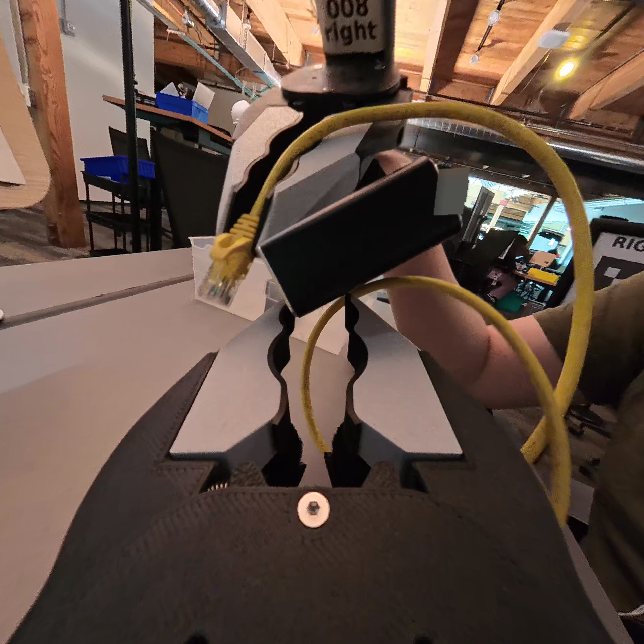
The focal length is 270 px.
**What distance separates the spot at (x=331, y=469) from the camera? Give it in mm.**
227 mm

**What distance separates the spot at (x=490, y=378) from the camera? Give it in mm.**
317 mm

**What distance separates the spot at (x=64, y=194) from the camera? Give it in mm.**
2260 mm

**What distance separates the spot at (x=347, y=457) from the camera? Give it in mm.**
231 mm

